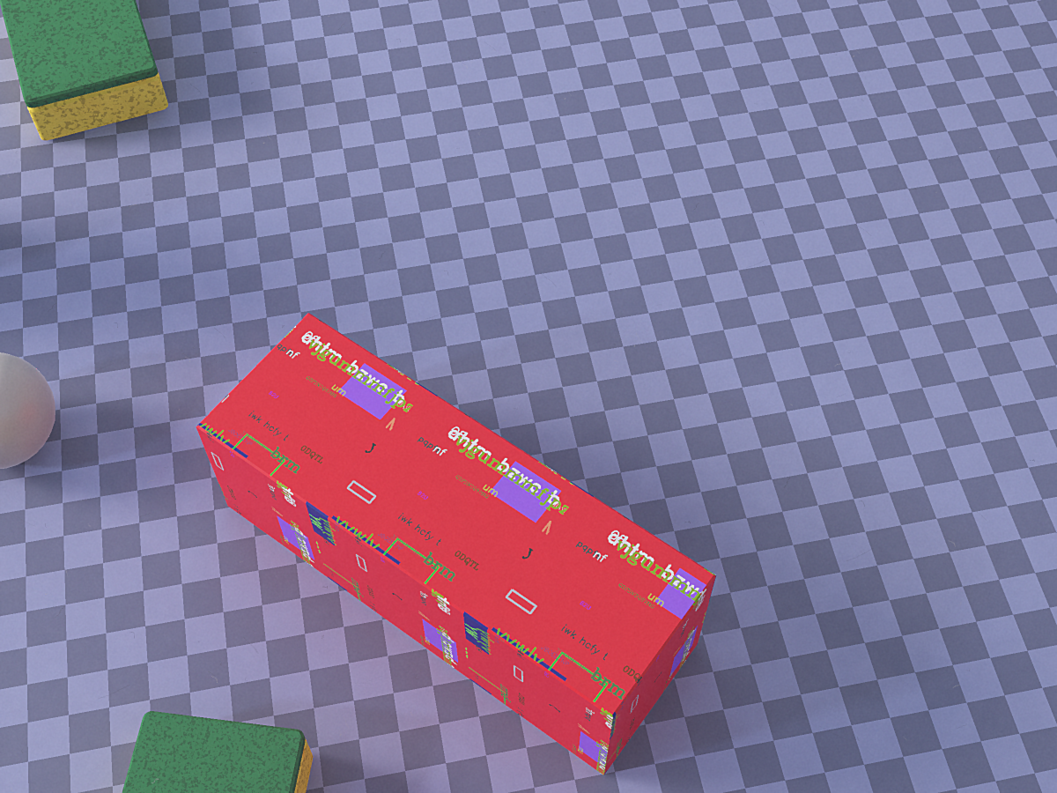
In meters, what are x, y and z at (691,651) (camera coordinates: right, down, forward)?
(0.064, 0.100, 0.554)

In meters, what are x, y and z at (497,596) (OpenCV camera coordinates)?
(-0.011, 0.070, 0.494)

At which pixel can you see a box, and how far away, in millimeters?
[459, 538], 506 millimeters

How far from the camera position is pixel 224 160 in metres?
0.686

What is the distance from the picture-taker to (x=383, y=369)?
0.543m

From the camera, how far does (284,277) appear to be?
64.9 cm

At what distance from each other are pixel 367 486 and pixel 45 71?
0.301 metres

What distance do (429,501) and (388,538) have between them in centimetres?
2.0

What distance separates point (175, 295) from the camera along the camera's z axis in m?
0.644

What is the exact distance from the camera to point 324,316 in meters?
0.638

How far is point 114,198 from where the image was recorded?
0.673m

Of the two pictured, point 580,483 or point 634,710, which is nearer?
point 634,710

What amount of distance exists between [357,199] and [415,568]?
23.6cm

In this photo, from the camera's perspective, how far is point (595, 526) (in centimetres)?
50.8

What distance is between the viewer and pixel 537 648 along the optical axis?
0.484 metres

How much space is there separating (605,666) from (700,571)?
5.0 cm

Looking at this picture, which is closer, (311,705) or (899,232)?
(311,705)

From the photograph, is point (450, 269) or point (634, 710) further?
point (450, 269)
